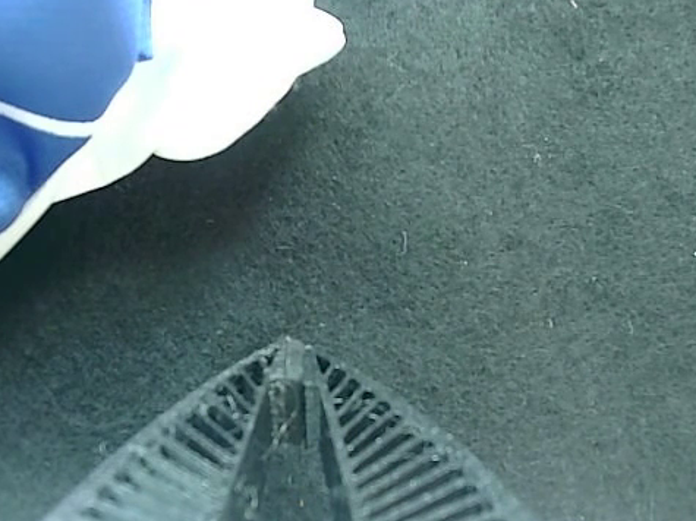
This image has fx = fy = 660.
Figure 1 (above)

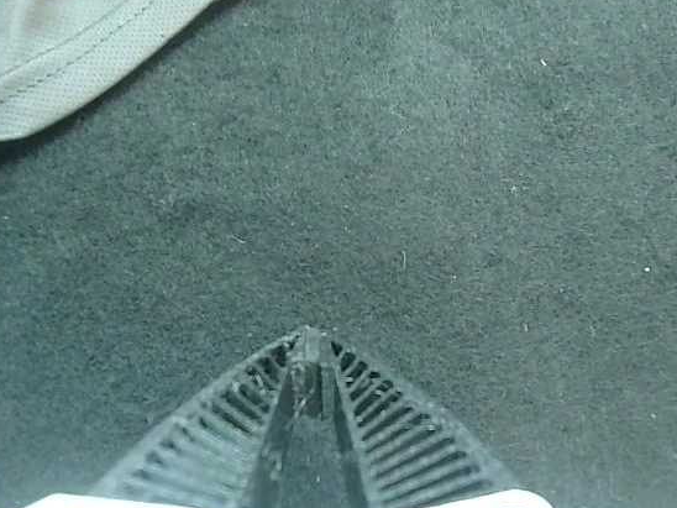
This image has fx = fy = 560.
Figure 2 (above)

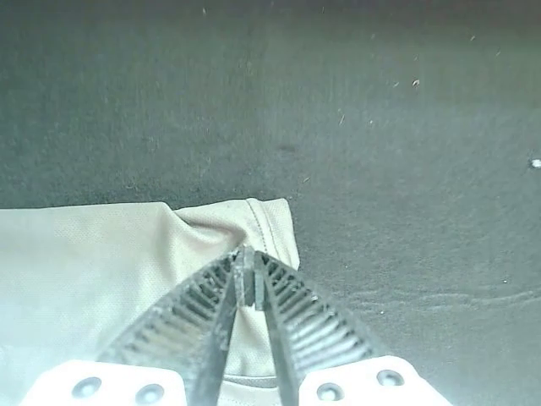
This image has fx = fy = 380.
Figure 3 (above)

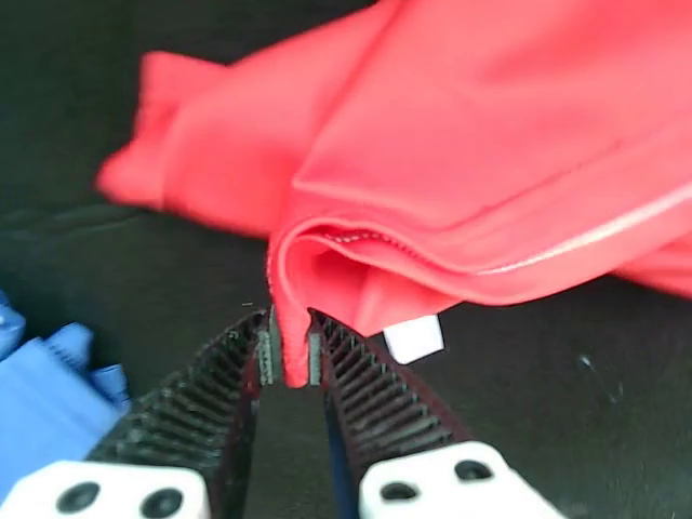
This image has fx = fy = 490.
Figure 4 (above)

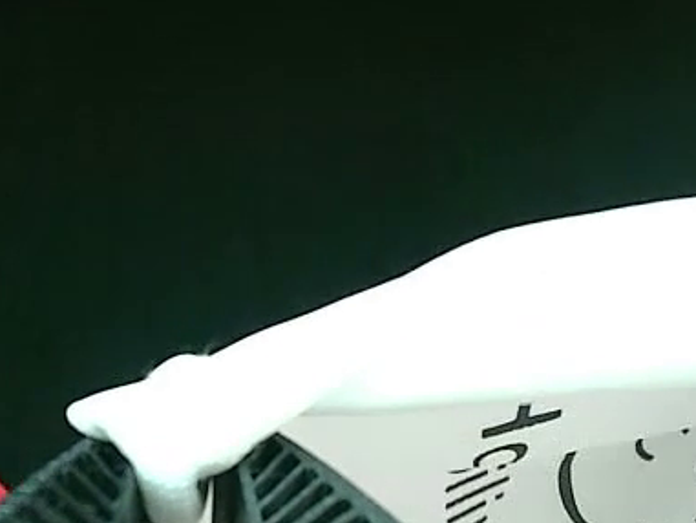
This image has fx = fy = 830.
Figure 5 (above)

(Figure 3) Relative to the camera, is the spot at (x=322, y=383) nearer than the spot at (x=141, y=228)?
Yes

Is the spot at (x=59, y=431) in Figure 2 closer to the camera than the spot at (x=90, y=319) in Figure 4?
Yes

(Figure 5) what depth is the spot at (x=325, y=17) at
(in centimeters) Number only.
28.2

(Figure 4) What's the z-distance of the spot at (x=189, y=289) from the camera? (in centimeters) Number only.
21.8

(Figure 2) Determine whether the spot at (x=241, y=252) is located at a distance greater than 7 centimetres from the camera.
Yes

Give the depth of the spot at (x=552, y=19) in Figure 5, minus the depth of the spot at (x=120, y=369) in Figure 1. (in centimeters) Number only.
14.2

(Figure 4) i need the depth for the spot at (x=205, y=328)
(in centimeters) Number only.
22.4

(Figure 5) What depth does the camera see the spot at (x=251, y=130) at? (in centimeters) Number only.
27.5

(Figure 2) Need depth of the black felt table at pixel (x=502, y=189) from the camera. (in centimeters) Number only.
15.2

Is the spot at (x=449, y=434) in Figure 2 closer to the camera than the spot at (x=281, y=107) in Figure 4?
Yes

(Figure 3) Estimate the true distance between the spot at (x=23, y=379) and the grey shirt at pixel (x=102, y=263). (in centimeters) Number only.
8.3

